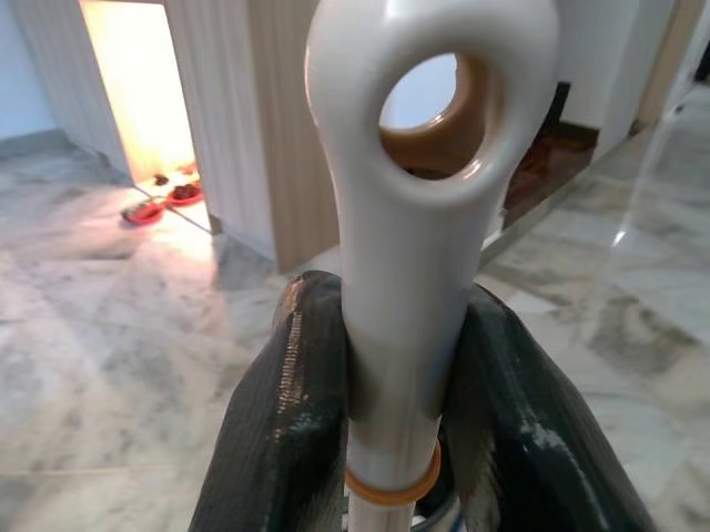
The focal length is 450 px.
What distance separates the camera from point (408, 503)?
0.105m

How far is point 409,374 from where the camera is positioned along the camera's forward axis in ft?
0.246

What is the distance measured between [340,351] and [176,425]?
101.6 cm

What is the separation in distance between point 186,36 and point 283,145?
1.281 ft

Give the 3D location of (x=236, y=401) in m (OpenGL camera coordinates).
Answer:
(-0.019, -0.021, -0.070)

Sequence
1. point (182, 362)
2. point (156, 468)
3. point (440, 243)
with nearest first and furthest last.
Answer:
point (440, 243), point (156, 468), point (182, 362)

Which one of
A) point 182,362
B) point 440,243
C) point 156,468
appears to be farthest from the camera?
point 182,362

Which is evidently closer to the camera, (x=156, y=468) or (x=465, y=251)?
(x=465, y=251)

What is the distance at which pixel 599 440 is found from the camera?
61mm

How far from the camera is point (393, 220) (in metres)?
0.061

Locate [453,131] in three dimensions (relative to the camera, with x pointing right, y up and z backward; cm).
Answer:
(1.4, 2.0, -6.8)

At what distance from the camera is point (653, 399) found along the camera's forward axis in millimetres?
1004

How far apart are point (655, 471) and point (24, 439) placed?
1.254 meters

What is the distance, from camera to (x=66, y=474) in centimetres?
86.8

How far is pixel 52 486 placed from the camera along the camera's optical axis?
33.56 inches

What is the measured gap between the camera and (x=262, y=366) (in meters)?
0.072

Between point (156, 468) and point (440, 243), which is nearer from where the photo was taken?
point (440, 243)

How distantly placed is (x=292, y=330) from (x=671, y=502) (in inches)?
41.31

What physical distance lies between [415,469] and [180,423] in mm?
988

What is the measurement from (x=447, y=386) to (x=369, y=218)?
0.119 feet

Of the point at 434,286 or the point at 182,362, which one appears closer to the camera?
the point at 434,286

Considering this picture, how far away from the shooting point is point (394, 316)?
0.068m

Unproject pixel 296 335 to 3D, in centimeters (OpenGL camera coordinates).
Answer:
(-1.0, -1.1, -6.8)
